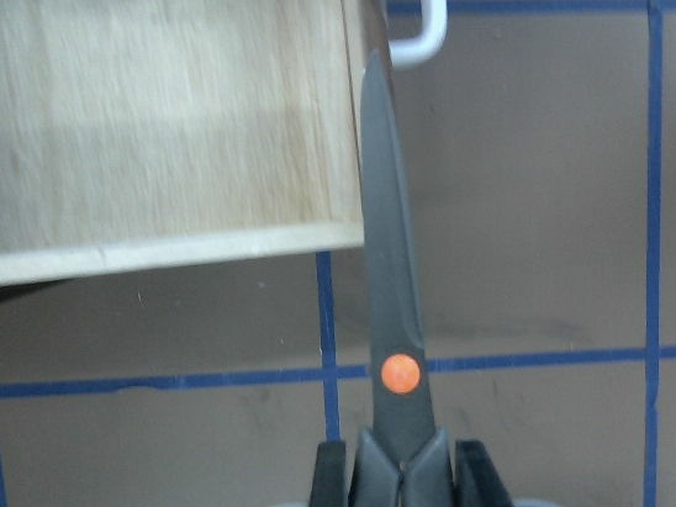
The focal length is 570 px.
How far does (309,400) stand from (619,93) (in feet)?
1.003

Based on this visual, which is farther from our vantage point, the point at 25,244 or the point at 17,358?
the point at 17,358

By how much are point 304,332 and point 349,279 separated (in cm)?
4.9

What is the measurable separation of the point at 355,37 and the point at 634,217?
275 mm

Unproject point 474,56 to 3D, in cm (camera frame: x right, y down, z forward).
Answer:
(9.2, -13.4, 38.8)

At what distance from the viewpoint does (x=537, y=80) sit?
1.283 ft

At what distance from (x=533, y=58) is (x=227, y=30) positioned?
0.726 ft

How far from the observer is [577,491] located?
41.9 cm

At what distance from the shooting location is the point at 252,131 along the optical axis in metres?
0.276

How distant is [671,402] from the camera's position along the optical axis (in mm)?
415

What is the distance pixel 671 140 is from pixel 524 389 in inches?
8.07

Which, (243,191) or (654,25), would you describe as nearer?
(243,191)

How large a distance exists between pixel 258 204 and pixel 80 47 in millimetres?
104

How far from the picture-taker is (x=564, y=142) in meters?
0.395

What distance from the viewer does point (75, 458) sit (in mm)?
405

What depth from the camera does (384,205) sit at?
15.0cm

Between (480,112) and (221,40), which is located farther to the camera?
(480,112)

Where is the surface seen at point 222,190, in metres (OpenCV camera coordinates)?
(-0.055, -0.030, 0.277)

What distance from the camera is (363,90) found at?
153mm

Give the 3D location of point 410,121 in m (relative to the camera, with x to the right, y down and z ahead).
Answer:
(0.049, -0.090, 0.391)

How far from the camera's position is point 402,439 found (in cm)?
14.7
